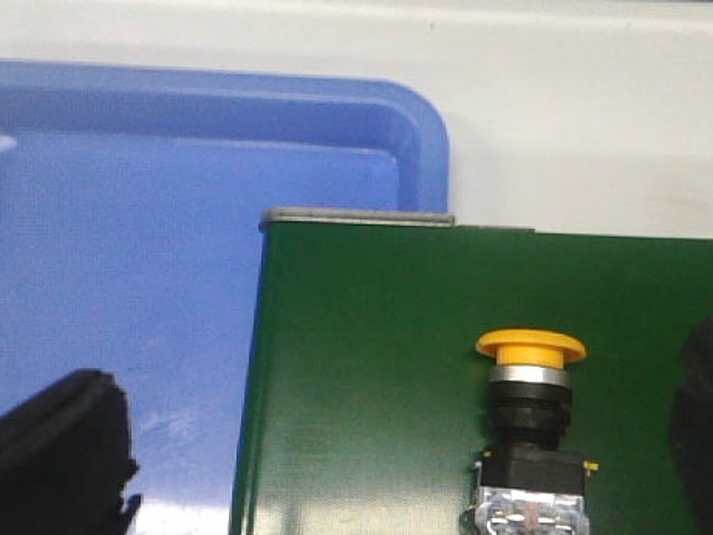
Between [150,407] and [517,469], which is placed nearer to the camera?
[517,469]

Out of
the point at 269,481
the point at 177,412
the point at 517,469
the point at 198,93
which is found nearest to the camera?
the point at 517,469

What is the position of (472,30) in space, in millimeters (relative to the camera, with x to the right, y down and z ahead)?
(65, -133, 417)

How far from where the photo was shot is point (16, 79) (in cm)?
37.7

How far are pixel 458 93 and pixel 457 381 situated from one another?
0.181 meters

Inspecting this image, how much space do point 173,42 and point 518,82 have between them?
7.43 inches

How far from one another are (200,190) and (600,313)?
205 mm

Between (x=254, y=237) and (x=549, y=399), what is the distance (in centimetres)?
17.4

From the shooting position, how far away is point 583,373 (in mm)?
283

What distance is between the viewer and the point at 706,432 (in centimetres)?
9.1

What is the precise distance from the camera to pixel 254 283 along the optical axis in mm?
367

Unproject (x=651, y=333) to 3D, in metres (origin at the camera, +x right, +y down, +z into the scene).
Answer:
(0.113, 0.025, 0.287)

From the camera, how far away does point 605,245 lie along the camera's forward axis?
0.984ft

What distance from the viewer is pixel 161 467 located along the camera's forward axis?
13.37 inches

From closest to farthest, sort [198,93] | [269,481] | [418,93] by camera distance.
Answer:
[269,481]
[198,93]
[418,93]

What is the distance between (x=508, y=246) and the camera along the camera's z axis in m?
0.301

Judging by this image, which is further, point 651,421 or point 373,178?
point 373,178

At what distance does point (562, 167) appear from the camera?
383 mm

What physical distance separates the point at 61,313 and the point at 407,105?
19.1 centimetres

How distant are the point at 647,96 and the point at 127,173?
0.275 meters

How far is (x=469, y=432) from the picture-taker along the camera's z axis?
0.277 meters

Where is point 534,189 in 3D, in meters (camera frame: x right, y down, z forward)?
(0.090, -0.040, 0.379)
